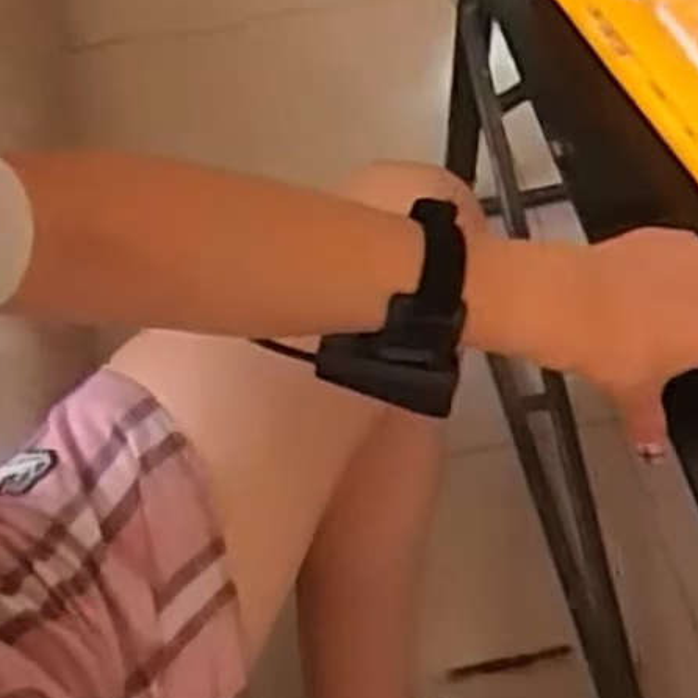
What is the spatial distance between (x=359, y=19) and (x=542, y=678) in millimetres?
743

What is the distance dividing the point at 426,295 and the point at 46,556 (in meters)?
0.23

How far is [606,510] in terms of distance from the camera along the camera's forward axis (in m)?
1.13

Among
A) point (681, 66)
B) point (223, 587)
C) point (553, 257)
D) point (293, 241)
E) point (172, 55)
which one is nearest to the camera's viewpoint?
point (293, 241)

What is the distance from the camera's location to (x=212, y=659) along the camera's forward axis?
636 mm

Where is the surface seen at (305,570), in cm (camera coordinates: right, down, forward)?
(-2.7, 13.8, 75.8)

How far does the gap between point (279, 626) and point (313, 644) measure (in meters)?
0.03

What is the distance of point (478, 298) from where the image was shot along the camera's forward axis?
0.53 m

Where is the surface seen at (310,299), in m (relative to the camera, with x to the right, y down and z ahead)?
(-0.017, -0.022, 0.523)

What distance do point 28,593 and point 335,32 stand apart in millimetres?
895

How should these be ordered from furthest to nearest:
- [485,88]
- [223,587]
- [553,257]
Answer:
[485,88]
[223,587]
[553,257]

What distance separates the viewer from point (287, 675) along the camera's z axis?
29.95 inches

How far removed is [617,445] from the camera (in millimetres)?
1152

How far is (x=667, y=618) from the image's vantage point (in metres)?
1.06

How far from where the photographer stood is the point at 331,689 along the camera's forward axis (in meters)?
0.80

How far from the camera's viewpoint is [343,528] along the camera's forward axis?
770mm

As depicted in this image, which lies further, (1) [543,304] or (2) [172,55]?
(2) [172,55]

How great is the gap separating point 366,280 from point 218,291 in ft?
0.22

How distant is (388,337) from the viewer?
1.771 ft

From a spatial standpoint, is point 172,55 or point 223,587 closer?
point 223,587

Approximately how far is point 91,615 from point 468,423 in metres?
0.56

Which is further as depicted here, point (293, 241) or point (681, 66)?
point (681, 66)

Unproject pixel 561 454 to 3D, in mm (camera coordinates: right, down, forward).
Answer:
(182, 90, 1021)
